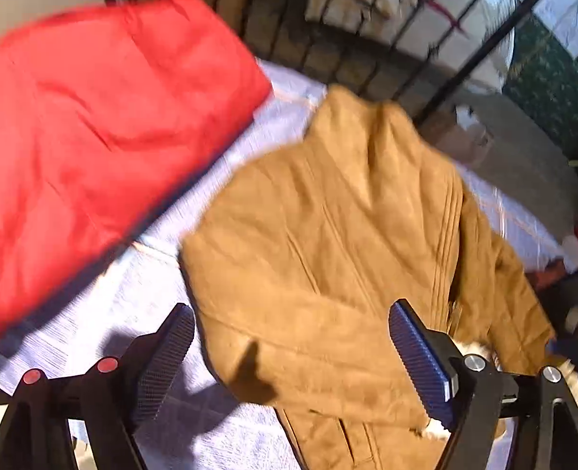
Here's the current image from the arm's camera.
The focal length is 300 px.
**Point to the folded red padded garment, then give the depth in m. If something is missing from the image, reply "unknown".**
column 70, row 159, 0.198 meters

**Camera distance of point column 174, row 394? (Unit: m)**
Around 0.270 meters

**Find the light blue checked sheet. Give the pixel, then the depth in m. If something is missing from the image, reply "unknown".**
column 138, row 299, 0.297 meters

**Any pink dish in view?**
No

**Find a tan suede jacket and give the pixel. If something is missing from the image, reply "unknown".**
column 342, row 246

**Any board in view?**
No

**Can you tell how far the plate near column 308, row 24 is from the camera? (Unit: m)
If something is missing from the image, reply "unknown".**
unknown

